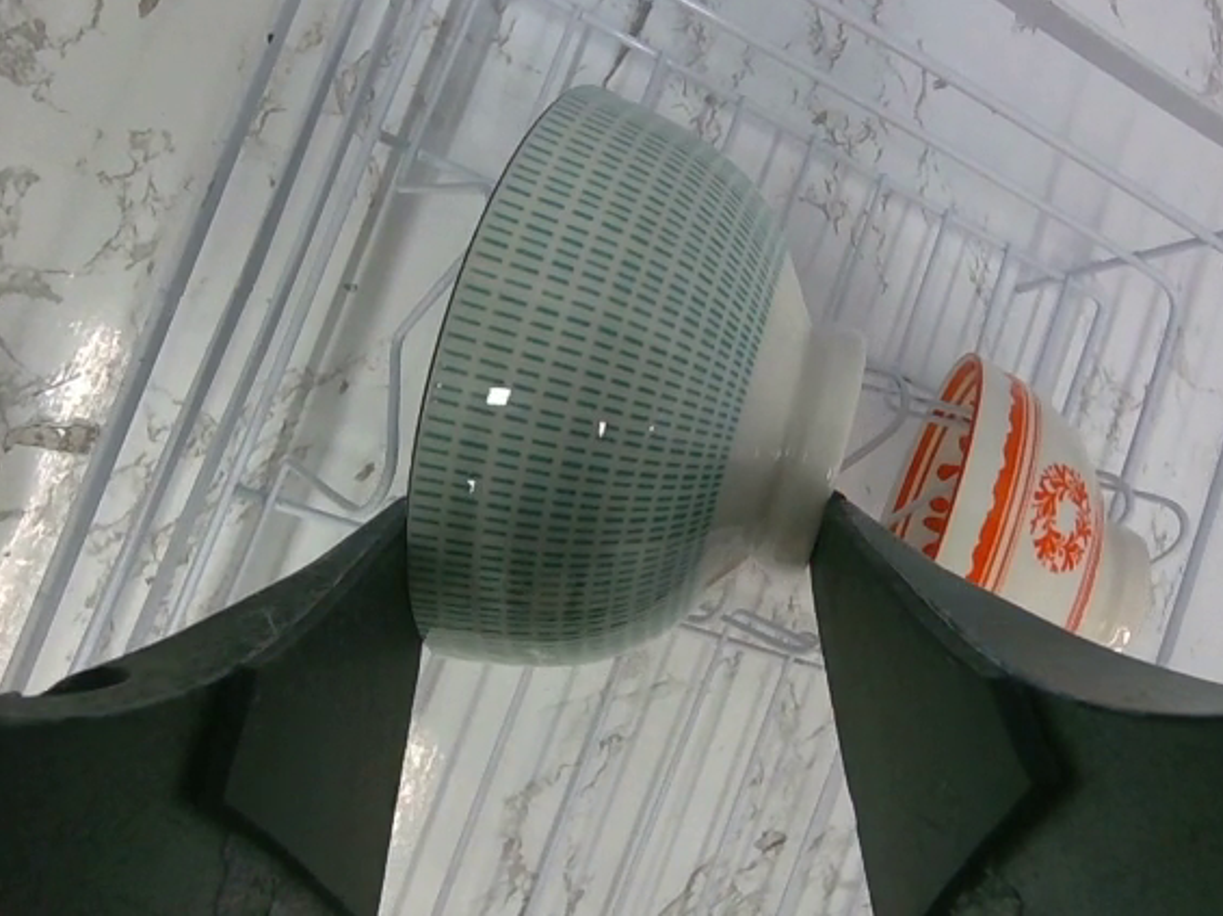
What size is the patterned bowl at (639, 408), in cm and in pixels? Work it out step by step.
Real size ≈ 8.7 cm
Opposite edges: (561, 661), (714, 151)
Size in pixels = √((714 - 561)² + (661 - 151)²) = 532 px
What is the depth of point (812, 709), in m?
0.326
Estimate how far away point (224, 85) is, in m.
0.254
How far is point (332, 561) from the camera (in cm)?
11.2
